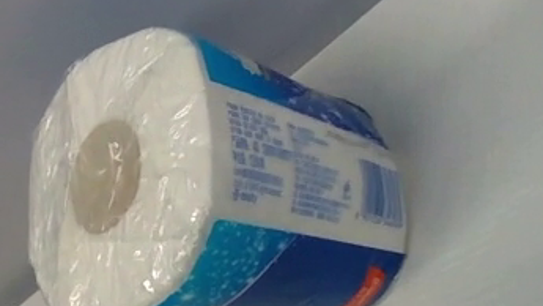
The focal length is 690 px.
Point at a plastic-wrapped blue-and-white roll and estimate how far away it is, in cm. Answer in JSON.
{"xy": [219, 216], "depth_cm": 20.1}
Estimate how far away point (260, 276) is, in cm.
22.4
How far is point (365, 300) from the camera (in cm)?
27.1
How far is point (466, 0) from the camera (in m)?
0.265
